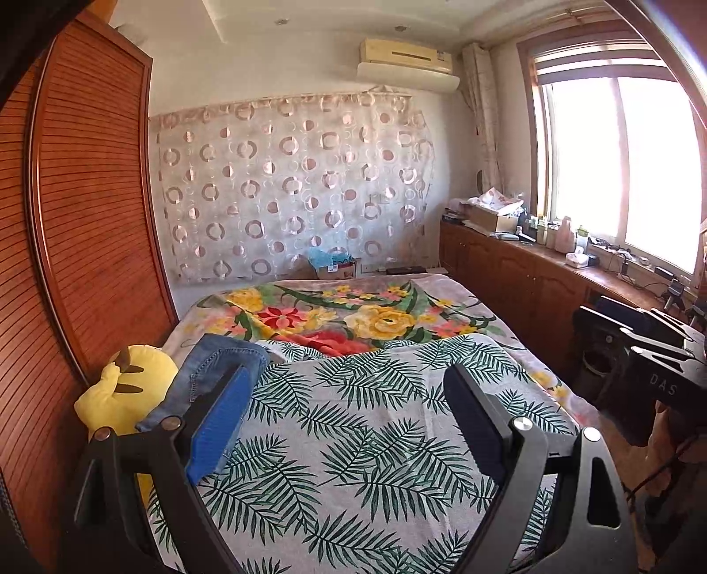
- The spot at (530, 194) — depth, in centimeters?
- Roughly 155.4 centimeters.
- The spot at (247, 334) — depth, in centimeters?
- Roughly 103.4 centimeters.
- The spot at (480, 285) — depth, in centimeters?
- Roughly 179.4 centimeters.
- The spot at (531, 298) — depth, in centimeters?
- Roughly 132.2 centimeters.
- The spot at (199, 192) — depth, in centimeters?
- Roughly 175.9 centimeters.
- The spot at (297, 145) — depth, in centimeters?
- Roughly 177.2 centimeters.
